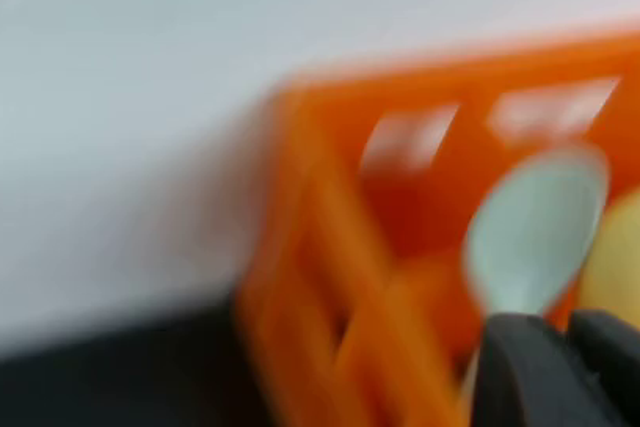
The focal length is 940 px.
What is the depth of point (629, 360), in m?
0.097
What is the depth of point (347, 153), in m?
0.346
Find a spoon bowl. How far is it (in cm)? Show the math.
Location: (537, 226)
Edge pixels: (477, 208), (587, 253)
Apparent size = √((587 − 477)² + (253 − 208)²) = 119 px
Actual size ≈ 3.3 cm
Distance from the camera = focal length × actual size ÷ apparent size = 940 × 3.3 ÷ 119 = 26.1 cm
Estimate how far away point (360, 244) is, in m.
0.285
